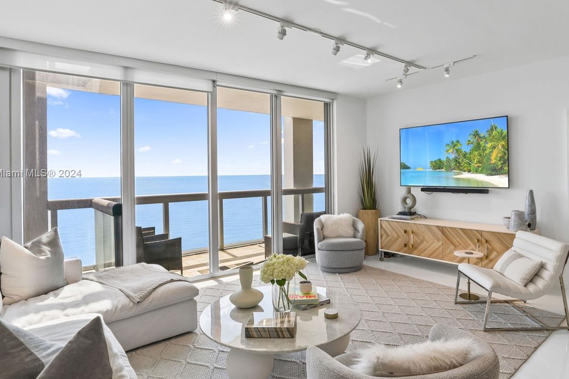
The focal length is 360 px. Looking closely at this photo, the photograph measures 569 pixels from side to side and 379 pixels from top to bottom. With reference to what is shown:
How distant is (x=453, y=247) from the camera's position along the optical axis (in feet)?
14.4

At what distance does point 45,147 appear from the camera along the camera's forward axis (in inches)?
145

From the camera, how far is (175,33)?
10.5 feet

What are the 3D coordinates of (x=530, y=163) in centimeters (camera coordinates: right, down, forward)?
(289, -31, 404)

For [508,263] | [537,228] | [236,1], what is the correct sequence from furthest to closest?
[537,228]
[508,263]
[236,1]

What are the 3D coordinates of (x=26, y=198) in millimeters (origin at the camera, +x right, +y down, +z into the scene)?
(-2377, 74, 3618)

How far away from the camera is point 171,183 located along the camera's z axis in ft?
14.4

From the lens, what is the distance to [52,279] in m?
2.92

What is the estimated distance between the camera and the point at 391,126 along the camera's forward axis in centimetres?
564

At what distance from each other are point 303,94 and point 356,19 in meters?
2.51

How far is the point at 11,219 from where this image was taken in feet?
11.6

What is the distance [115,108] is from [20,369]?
11.0 ft

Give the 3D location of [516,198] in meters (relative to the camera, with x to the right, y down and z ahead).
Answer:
(2.82, 0.11, 4.21)

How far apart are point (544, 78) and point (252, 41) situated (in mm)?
3290

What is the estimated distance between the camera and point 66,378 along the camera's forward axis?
1.16 metres

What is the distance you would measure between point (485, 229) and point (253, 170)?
3.00 meters

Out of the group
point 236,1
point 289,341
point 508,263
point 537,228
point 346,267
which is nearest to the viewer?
point 289,341

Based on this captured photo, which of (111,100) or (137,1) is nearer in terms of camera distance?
(137,1)

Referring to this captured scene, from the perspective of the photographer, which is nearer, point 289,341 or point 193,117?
point 289,341

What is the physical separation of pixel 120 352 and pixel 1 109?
2.71 metres

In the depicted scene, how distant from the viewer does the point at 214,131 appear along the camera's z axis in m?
4.61

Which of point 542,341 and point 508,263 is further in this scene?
point 508,263

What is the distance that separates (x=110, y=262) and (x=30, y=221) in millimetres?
818
